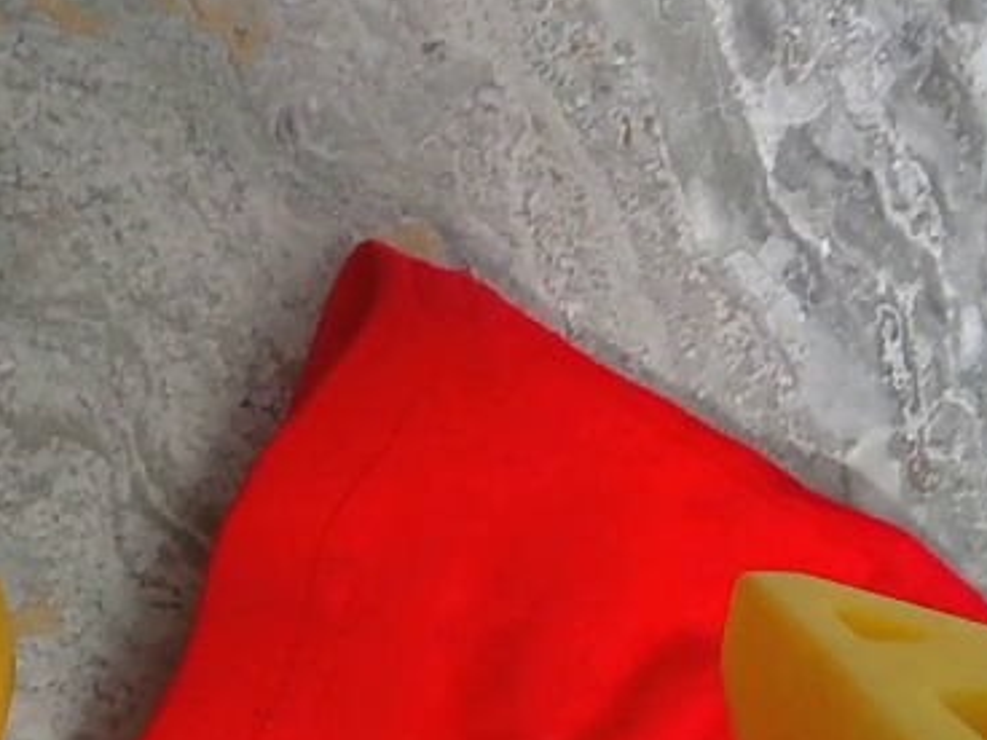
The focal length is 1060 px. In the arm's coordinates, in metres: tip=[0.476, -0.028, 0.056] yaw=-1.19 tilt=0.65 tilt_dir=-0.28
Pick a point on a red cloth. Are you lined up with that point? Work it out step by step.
Red cloth: at (484, 550)
Spot straight below the gripper: (241, 545)
Gap right in the picture: about 0.034 m
Gap up in the picture: about -0.004 m
Picture right, in the arm's axes = (cos(yaw), sin(yaw)) = (cos(-1.19), sin(-1.19)) = (0.372, -0.928)
Picture up, in the arm's axes = (-sin(yaw), cos(yaw)) = (0.928, 0.372)
Move = gap right * picture right + gap up * picture up = 0.034 * (0.372, -0.928) + (-0.004) * (0.928, 0.372) = (0.009, -0.033) m
Goal = tip + move = (0.476, -0.028) + (0.009, -0.033) = (0.485, -0.061) m
Distance to move = sqrt(0.009^2 + (-0.033)^2) = 0.034 m
Lined up (within 0.02 m)? 0.034 >= 0.02, so no
